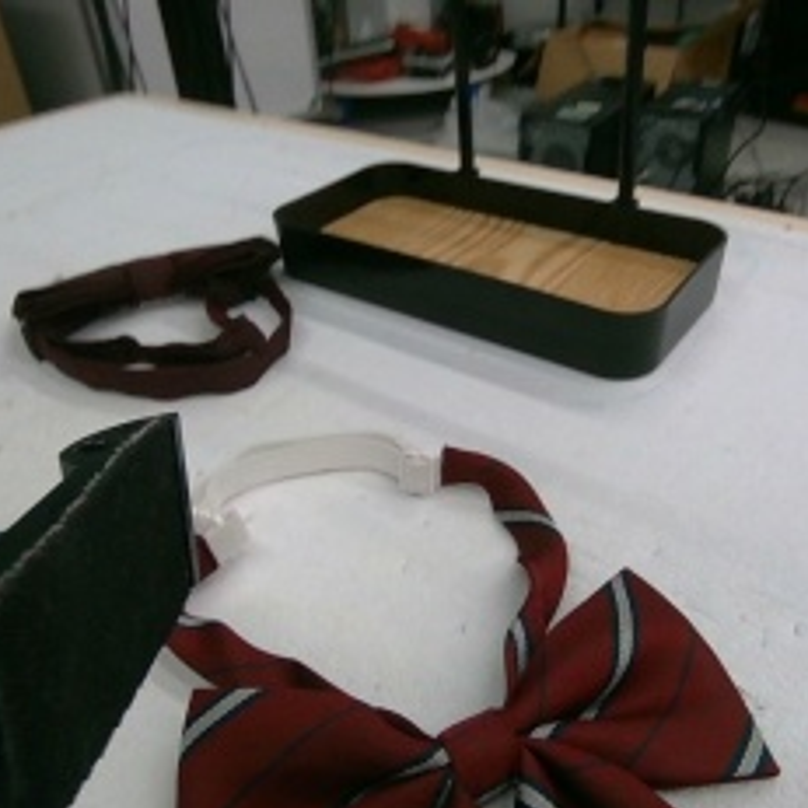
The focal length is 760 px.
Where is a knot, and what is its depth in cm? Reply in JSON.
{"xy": [480, 743], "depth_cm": 16.2}
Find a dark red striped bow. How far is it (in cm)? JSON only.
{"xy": [620, 722], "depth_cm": 17.0}
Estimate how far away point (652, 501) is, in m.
0.239
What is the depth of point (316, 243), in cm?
35.0
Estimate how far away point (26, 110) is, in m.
1.861
